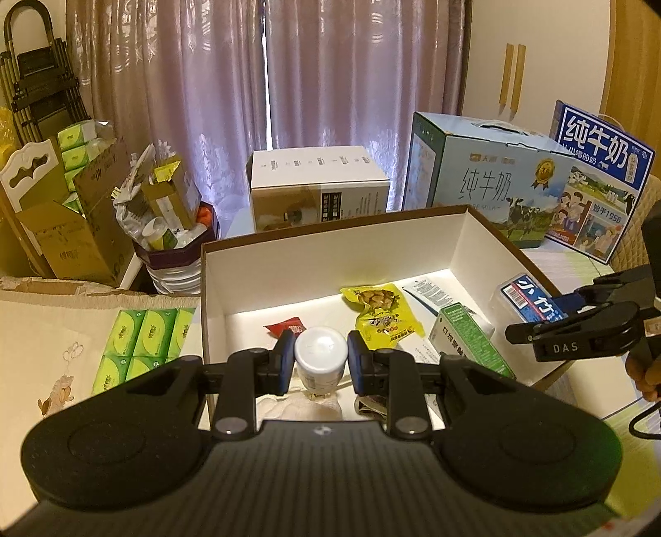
**What depth would a depth sensor at the camera report for point 271,62?
A: 1062 millimeters B: 502 millimeters**
A

**How far is point 373,314 away from point 496,190?
A: 273 millimeters B: 433 millimeters**
A

**What distance separates point 309,96 from the camera?
A: 621 millimeters B: 4296 millimeters C: 1183 millimeters D: 2255 millimeters**
C

